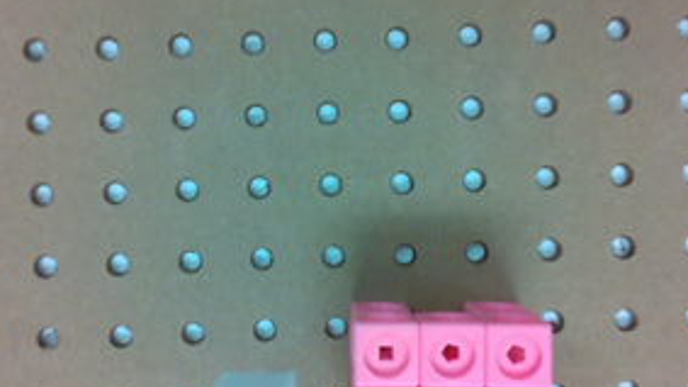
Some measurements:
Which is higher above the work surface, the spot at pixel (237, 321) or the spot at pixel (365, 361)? The spot at pixel (365, 361).
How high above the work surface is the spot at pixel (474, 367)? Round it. About 4 cm.
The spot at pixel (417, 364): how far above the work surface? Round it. About 4 cm.
